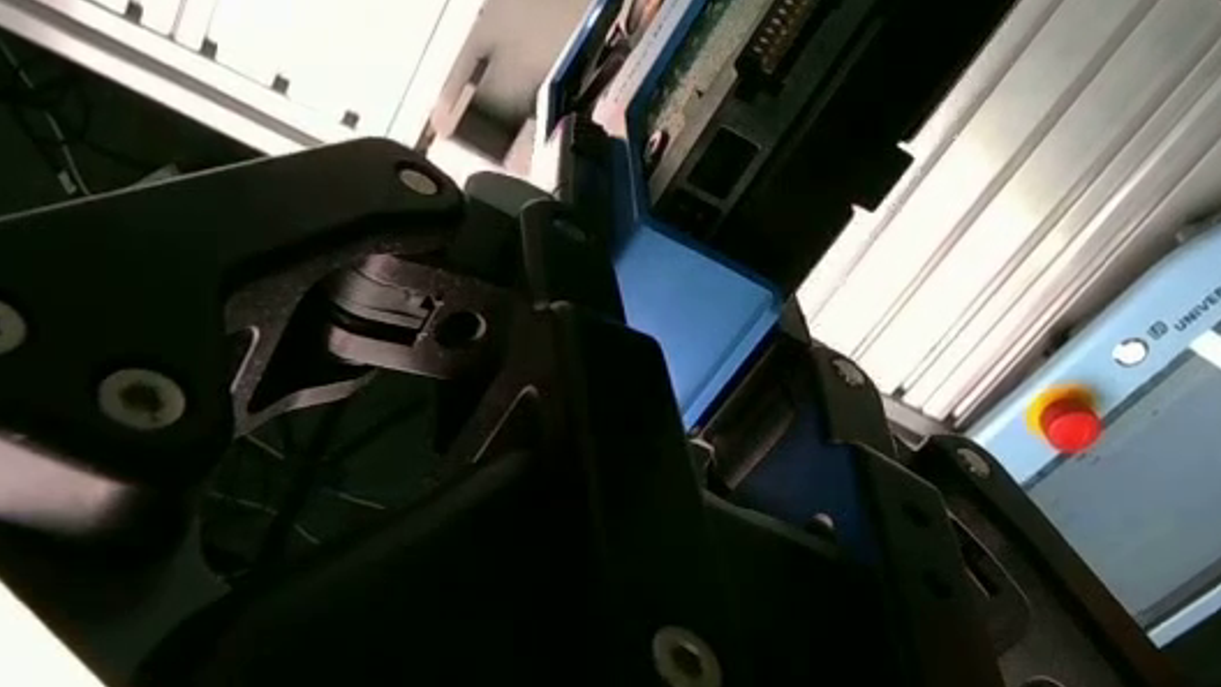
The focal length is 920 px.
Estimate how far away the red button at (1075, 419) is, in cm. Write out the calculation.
True size ~ 3.0 cm
Edges: (1052, 444), (1091, 404)
Size in the image = sqrt((1091 - 1052)**2 + (444 - 404)**2) = 56 px
Distance from the camera = focal length * true size / size in the image = 920 * 3.0 / 56 = 49.3 cm
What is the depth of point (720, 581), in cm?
7.5
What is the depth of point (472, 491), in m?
0.081
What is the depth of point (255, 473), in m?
1.671
